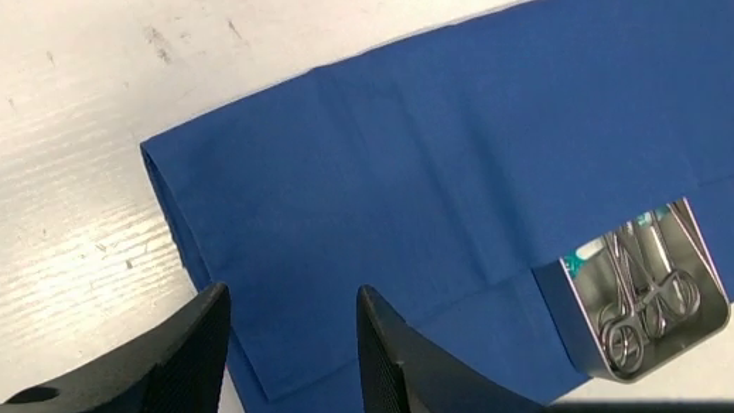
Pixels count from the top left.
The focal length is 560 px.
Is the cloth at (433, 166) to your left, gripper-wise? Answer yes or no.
no
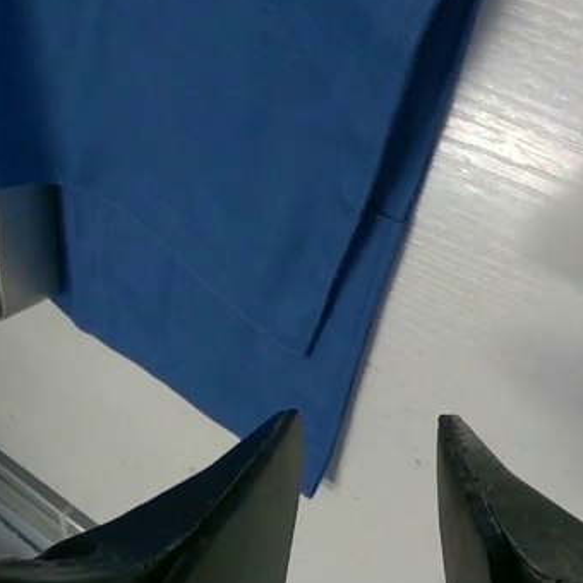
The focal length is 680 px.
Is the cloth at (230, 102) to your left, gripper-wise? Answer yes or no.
yes
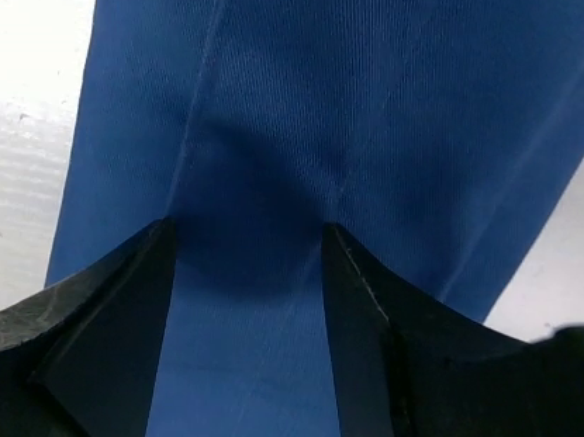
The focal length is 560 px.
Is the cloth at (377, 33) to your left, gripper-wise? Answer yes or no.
no
